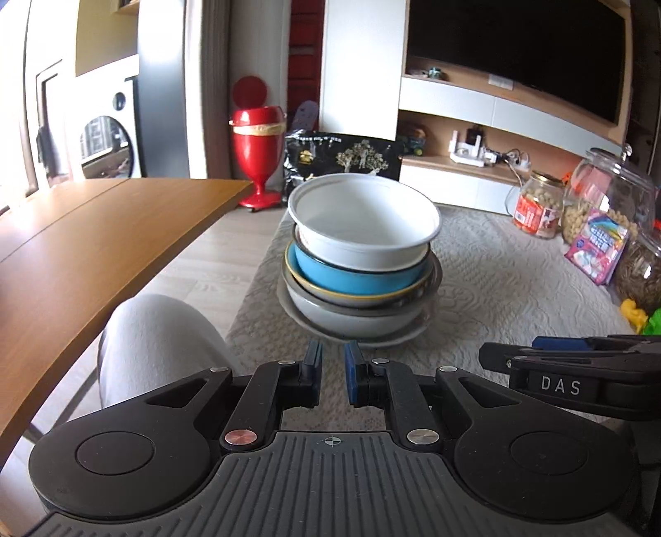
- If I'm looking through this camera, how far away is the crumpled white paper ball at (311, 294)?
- no crumpled white paper ball visible
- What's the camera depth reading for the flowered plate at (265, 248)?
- flowered plate not found
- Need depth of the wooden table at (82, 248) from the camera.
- 10.7 inches
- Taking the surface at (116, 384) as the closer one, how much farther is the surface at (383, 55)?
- 50.1 inches
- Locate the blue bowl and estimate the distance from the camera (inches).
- (355, 277), 10.5 inches
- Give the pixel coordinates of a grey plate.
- (372, 340)
